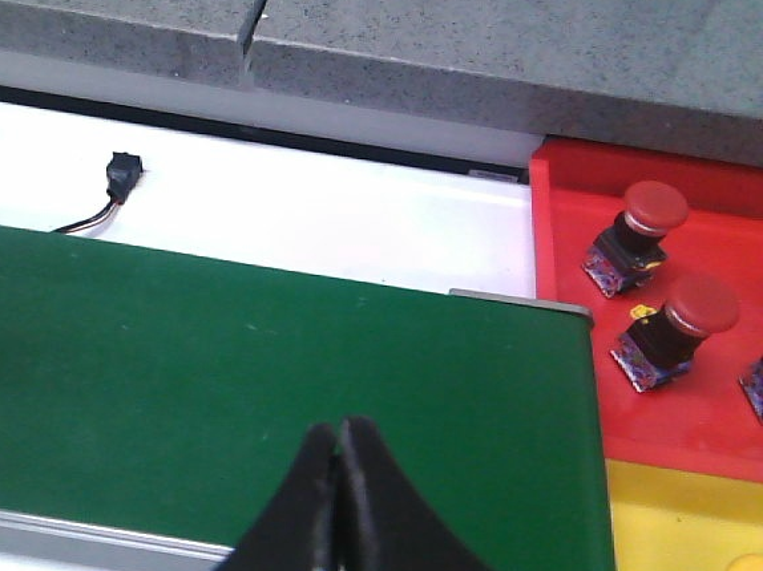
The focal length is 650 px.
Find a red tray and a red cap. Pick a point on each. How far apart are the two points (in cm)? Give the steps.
Red tray: at (699, 425), depth ≈ 39.1 cm
Red cap: at (702, 306), depth ≈ 35.0 cm
Gap across the image ≈ 7.5 cm
Depth gap = 39.1 - 35.0 = 4.1 cm
Distance = √(gap across the image² + depth gap²) = √(7.5² + 4.1²) = 8.5 cm
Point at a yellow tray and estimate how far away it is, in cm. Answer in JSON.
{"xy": [681, 525], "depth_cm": 35.5}
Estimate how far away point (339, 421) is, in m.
0.307
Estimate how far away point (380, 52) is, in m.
0.440
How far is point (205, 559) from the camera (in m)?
0.274
